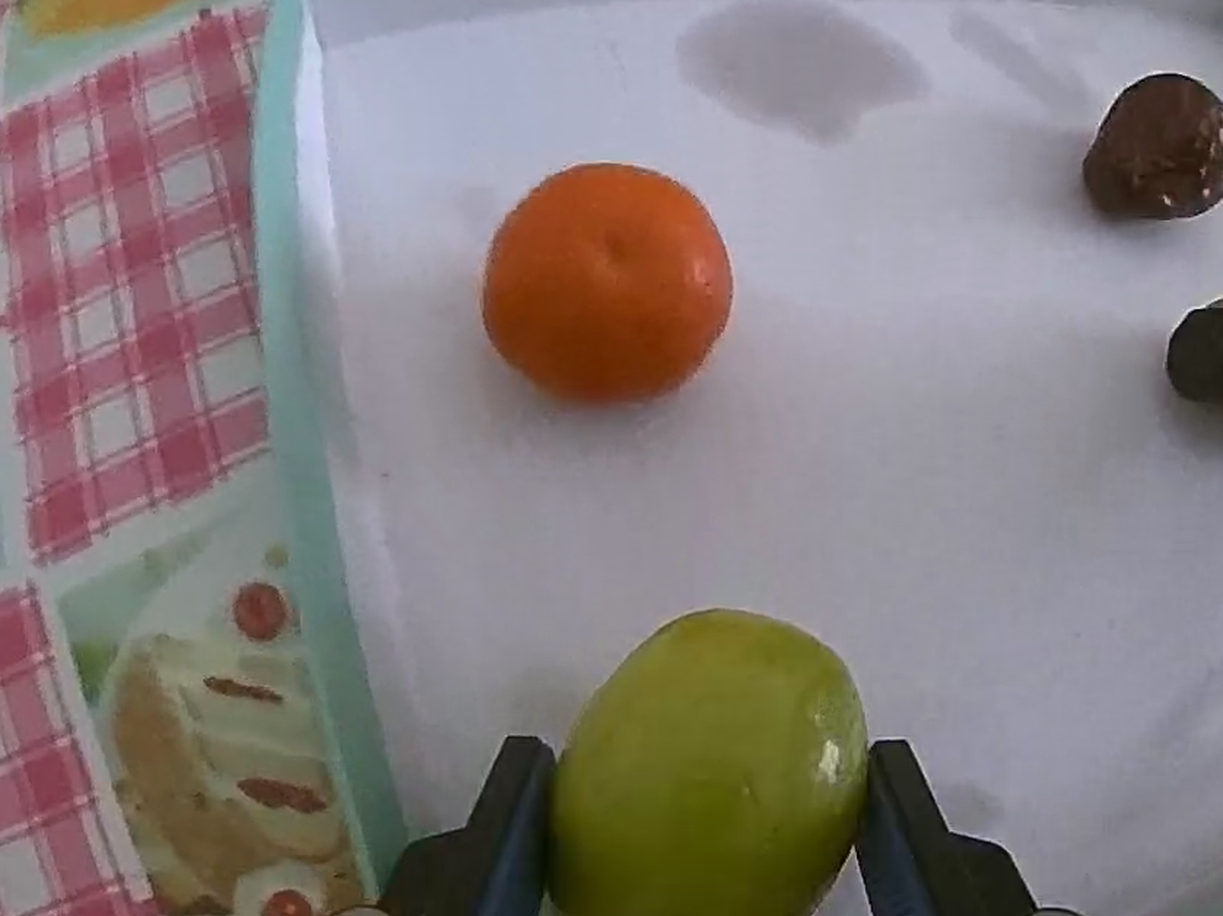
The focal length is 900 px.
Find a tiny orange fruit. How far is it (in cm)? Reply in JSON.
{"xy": [610, 285], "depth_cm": 12.6}
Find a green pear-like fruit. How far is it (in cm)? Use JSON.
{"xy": [708, 791], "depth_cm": 9.9}
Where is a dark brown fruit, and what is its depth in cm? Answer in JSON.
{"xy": [1162, 159], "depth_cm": 16.8}
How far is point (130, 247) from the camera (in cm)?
15.4
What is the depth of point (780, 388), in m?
0.159
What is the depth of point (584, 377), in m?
0.133
